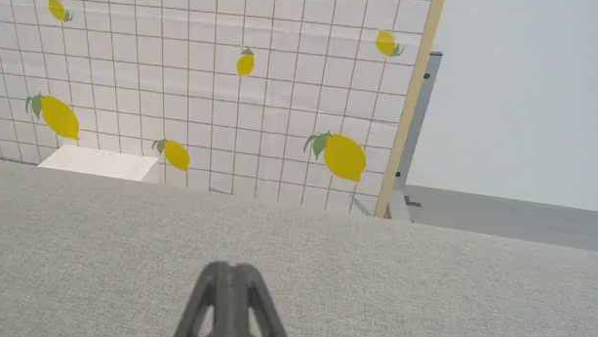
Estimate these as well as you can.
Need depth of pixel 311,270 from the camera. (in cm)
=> around 35.7 cm
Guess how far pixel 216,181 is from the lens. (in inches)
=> around 38.7 in
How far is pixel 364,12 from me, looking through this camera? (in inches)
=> around 33.1 in
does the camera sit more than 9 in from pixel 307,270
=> yes
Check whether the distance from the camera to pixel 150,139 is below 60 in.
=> yes
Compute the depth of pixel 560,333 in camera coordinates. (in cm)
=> around 33.8 cm
